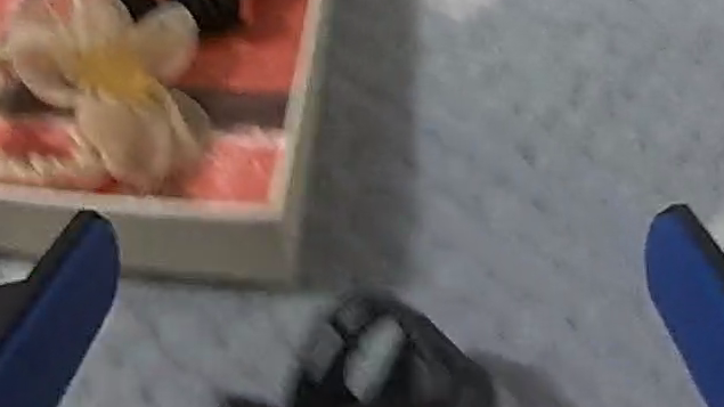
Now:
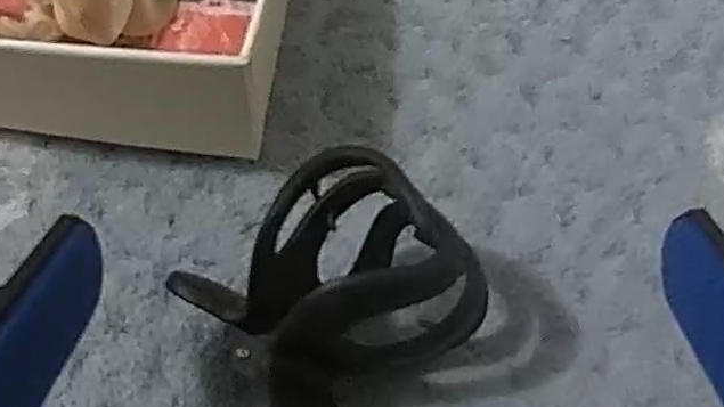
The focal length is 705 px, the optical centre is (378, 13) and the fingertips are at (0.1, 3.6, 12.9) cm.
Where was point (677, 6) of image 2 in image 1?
[683, 100]
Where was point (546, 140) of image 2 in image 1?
[556, 247]
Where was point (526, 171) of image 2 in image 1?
[537, 278]
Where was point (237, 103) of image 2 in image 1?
[270, 242]
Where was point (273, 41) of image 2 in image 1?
[301, 173]
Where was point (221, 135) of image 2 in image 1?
[260, 264]
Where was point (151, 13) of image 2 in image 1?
[189, 147]
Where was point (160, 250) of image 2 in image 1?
[210, 366]
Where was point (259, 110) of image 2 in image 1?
[292, 241]
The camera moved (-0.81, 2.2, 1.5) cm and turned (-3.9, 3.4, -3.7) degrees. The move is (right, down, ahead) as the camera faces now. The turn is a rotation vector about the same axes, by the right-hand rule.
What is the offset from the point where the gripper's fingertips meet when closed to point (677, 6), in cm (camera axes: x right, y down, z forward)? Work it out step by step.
In image 1: (683, 100)
Lens distortion: too large to triangulate
Depth by eye ≈ 20.2 cm
Right of the camera ≈ 9.2 cm
Down from the camera ≈ -0.2 cm
From the fingertips = (right, down, depth) − fingertips = (9.2, -0.2, 20.2) − (0.1, 3.6, 12.9) = (9.1, -3.8, 7.3) cm
Would the fingertips close on that exact spot? no
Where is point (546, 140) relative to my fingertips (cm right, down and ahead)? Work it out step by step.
In image 1: (556, 247)
Lens distortion: too large to triangulate
Depth by eye ≈ 16.7 cm
Right of the camera ≈ 4.1 cm
Down from the camera ≈ 3.1 cm
From the fingertips = (right, down, depth) − fingertips = (4.1, 3.1, 16.7) − (0.1, 3.6, 12.9) = (4.0, -0.5, 3.8) cm
Would the fingertips close on that exact spot? no
